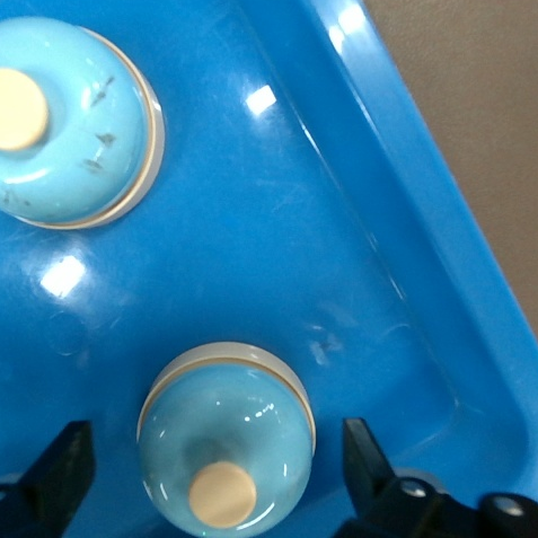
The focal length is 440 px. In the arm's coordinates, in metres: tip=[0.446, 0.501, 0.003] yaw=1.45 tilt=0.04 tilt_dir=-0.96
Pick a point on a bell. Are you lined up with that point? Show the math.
Bell: pixel (225, 438)
Where the gripper would land: (217, 427)
Error right in the picture ≈ 0.005 m
Error up in the picture ≈ 0.014 m (measured parallel to the ground, though from here the point appears below the landing spot)
Picture right, in the arm's axes = (cos(yaw), sin(yaw)) = (cos(1.45), sin(1.45)) = (0.121, 0.993)
Picture up, in the arm's axes = (-sin(yaw), cos(yaw)) = (-0.993, 0.121)
Move = error right · picture right + error up · picture up = 0.005 · (0.121, 0.993) + 0.014 · (-0.993, 0.121) = (-0.013, 0.007) m
Target = tip + move = (0.446, 0.501) + (-0.013, 0.007) = (0.433, 0.508) m
Length of the move = √((-0.013)² + 0.007²) = 0.015 m
Lined up (within 0.02 m)? 0.015 < 0.02, so yes
